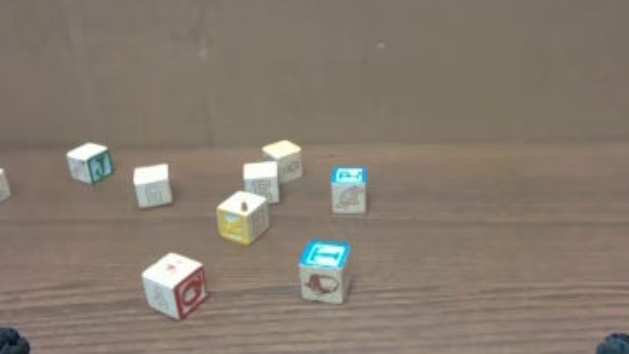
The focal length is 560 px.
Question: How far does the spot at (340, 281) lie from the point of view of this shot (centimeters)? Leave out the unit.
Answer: 38.4

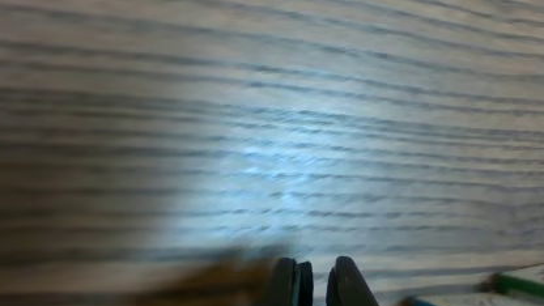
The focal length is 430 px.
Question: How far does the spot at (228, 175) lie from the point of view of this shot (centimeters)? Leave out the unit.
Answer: 11.3

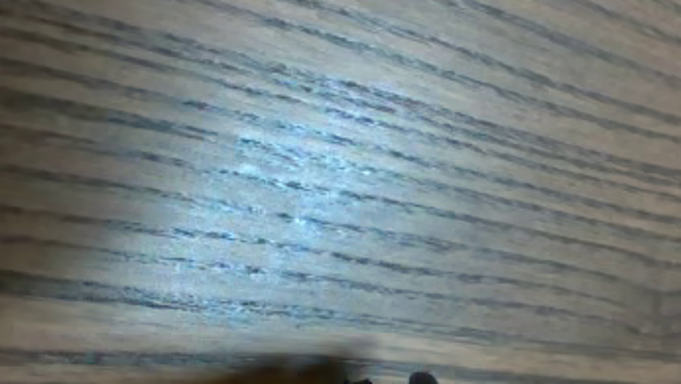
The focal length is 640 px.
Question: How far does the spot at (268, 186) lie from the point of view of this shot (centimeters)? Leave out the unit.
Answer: 10.1

